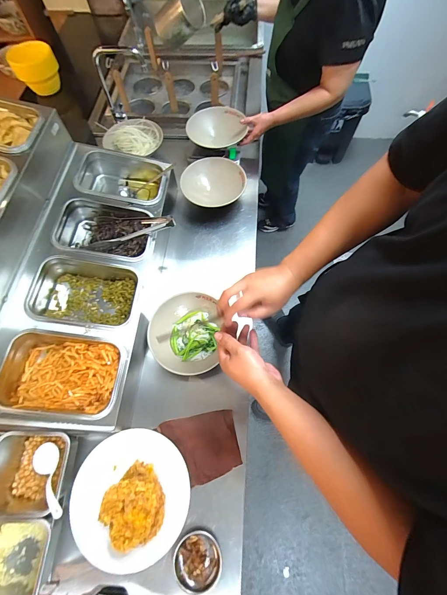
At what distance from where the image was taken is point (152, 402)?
72.1cm

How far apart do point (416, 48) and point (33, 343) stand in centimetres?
229.1

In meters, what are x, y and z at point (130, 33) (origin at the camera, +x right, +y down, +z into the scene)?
(-0.556, -1.579, 1.651)

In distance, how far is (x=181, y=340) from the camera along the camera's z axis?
0.71 m

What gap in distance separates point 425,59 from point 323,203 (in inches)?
39.21

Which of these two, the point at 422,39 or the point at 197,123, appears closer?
the point at 197,123

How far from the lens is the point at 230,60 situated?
1.37m

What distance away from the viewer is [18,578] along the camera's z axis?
0.52 meters

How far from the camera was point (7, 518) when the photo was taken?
48.1 centimetres

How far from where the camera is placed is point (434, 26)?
1.45 metres

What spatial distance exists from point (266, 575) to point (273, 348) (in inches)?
38.47

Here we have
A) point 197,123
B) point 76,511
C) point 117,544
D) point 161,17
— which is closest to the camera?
point 117,544

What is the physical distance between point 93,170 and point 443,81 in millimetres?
2217

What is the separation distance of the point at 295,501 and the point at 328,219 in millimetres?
1373

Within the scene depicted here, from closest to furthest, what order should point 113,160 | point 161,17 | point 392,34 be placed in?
1. point 113,160
2. point 161,17
3. point 392,34

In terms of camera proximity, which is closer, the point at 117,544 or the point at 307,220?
the point at 117,544

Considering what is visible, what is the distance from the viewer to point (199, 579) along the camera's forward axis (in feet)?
1.79

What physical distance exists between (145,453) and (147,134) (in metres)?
1.07

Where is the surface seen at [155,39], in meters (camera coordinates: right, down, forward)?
(-0.321, -1.216, 1.302)

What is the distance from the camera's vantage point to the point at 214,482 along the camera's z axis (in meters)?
0.61

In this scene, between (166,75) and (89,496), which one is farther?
(166,75)

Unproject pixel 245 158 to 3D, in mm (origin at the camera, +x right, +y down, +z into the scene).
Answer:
(90, -579, 1148)

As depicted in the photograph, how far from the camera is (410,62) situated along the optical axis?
1588mm
